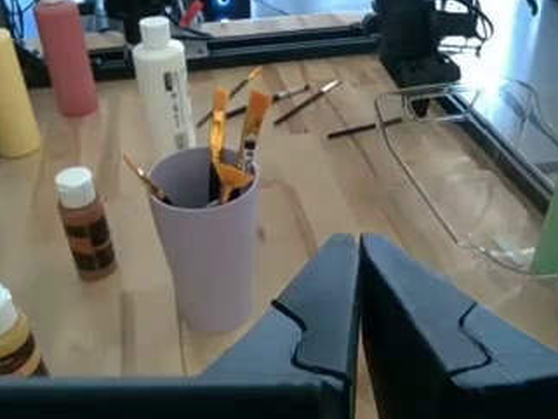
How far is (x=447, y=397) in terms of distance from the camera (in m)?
0.060

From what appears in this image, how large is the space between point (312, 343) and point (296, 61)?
2.628 feet

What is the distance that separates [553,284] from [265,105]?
0.269 meters

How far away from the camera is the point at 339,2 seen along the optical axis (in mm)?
3171

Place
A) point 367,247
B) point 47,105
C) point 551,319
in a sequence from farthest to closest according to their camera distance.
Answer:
point 47,105
point 551,319
point 367,247

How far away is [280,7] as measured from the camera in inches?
123.24

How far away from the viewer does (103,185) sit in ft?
1.966

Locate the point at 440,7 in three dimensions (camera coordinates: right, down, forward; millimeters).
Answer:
(182, -227, 609)

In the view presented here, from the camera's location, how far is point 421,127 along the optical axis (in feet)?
2.230

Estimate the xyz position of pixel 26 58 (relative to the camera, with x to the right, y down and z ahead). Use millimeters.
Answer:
(-333, -201, 752)

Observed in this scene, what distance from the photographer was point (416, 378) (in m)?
0.071

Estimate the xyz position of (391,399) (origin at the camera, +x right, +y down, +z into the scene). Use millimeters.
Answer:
(17, 27, 83)

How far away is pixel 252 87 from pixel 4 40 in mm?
311

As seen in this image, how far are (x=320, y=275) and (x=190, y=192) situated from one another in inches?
13.56

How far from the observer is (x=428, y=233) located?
530mm

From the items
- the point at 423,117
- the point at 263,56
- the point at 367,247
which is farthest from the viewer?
the point at 263,56

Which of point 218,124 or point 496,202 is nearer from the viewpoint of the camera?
point 218,124

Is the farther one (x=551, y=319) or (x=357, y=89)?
(x=357, y=89)

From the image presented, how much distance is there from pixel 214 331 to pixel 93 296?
11.0 cm

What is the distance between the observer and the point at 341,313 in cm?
7.3

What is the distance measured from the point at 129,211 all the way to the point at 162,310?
0.447 ft

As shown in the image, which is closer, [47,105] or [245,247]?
[245,247]

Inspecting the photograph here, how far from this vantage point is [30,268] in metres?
0.509
